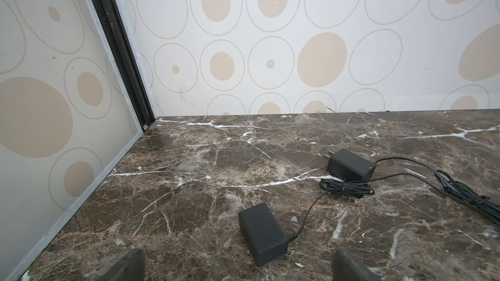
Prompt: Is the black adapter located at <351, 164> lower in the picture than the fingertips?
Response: no

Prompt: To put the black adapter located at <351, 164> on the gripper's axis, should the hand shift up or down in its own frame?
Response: down

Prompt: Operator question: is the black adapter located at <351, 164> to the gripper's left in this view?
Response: no

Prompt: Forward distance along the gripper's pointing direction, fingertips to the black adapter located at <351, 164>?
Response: about 16 cm

